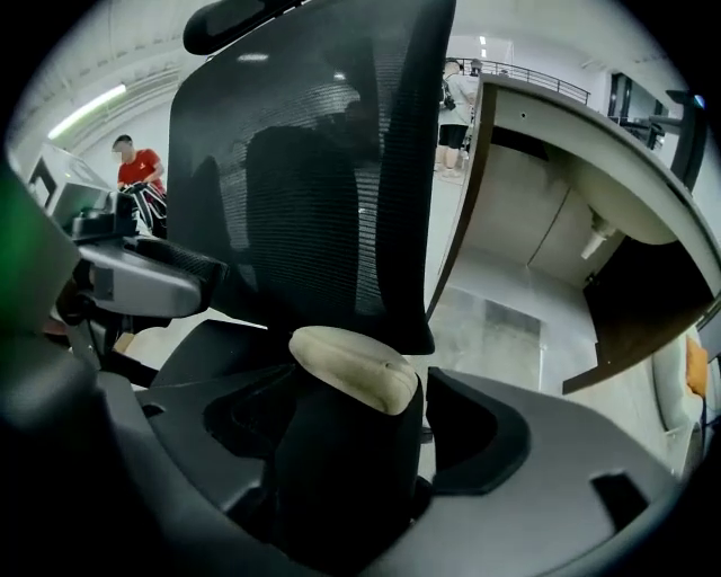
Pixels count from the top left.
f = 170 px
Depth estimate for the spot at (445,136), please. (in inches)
72.3 in from the camera.
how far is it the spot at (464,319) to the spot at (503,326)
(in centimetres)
roughly 19.1 cm
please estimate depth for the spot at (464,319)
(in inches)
Around 27.6 in.
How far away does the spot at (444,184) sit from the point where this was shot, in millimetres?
Roughly 1891 mm from the viewpoint.
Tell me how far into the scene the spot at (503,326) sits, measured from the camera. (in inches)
Approximately 25.1 in.
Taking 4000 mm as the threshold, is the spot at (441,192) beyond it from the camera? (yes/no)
no
